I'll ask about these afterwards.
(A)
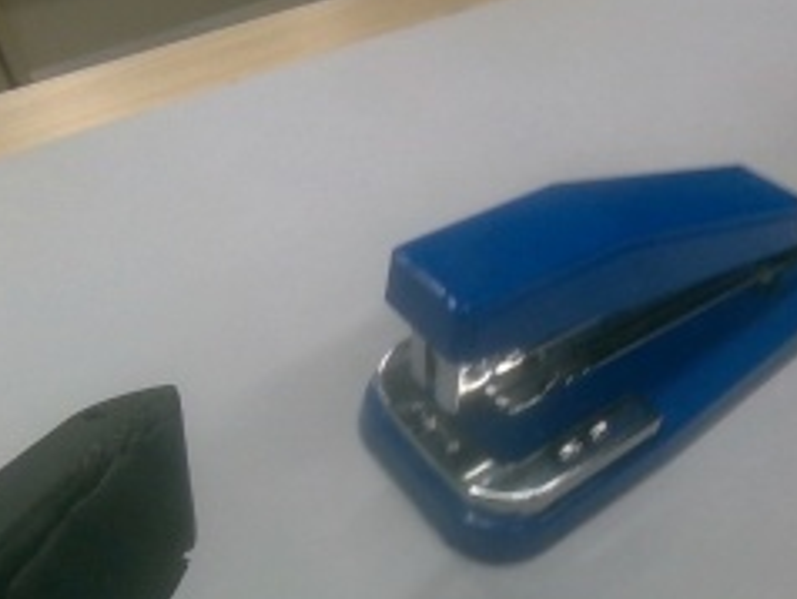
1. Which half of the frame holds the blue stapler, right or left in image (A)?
right
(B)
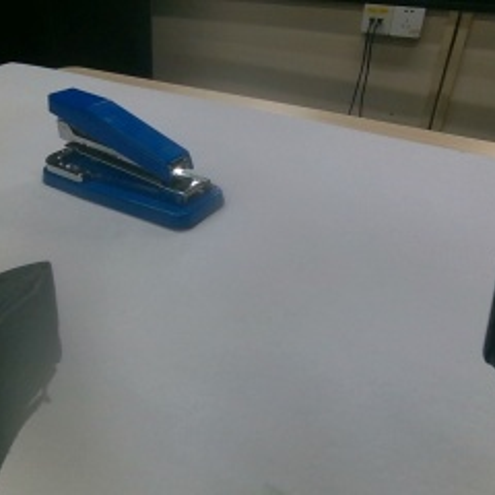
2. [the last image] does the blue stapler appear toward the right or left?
left
